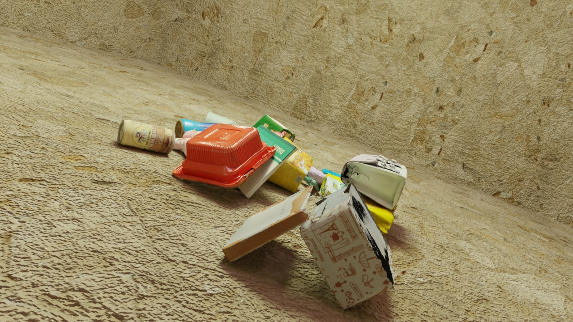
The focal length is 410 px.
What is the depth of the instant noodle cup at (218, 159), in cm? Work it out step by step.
Opposite edges: (184, 141), (270, 157)
Real size across the line of sight ~ 18.1 cm
Size in the image = sqrt((270 - 184)**2 + (157 - 141)**2) = 87 px
Depth = focal length * real size / size in the image = 410 * 18.1 / 87 = 85.3 cm
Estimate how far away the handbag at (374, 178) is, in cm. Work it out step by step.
Opposite edges: (344, 164), (400, 196)
Real size across the line of sight ~ 15.7 cm
Size in the image = sqrt((400 - 344)**2 + (196 - 164)**2) = 64 px
Depth = focal length * real size / size in the image = 410 * 15.7 / 64 = 100.6 cm
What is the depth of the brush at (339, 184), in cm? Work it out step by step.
Opposite edges: (323, 180), (393, 217)
Real size across the line of sight ~ 21.7 cm
Size in the image = sqrt((393 - 323)**2 + (217 - 180)**2) = 79 px
Depth = focal length * real size / size in the image = 410 * 21.7 / 79 = 112.6 cm
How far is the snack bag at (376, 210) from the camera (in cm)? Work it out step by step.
Opposite edges: (322, 182), (391, 224)
Real size across the line of sight ~ 19.3 cm
Size in the image = sqrt((391 - 322)**2 + (224 - 182)**2) = 81 px
Depth = focal length * real size / size in the image = 410 * 19.3 / 81 = 97.7 cm
